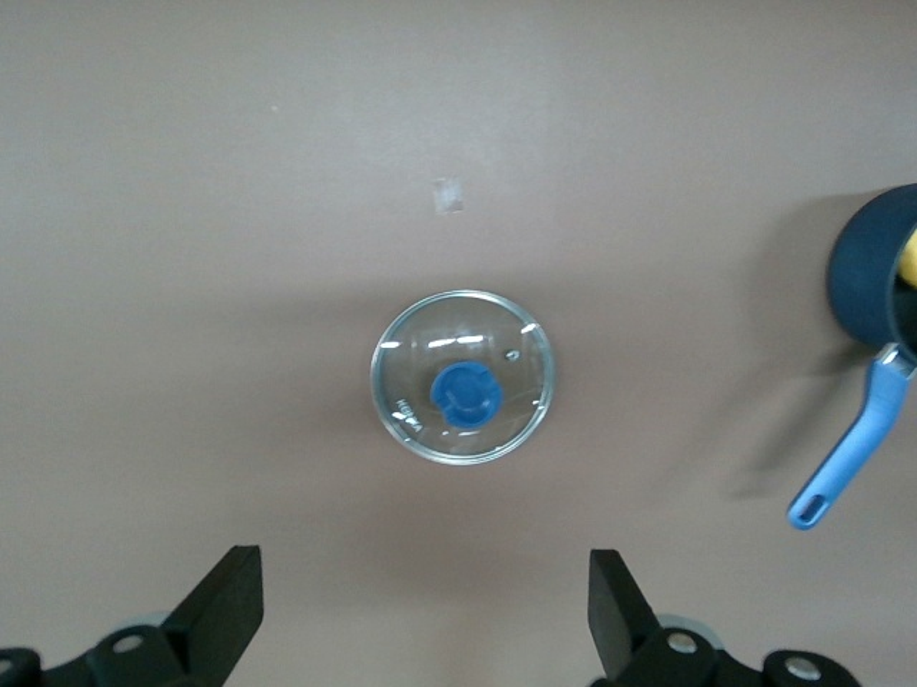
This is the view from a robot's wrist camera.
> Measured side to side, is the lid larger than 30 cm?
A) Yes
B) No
B) No
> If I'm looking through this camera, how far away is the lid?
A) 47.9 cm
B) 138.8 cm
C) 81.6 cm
A) 47.9 cm
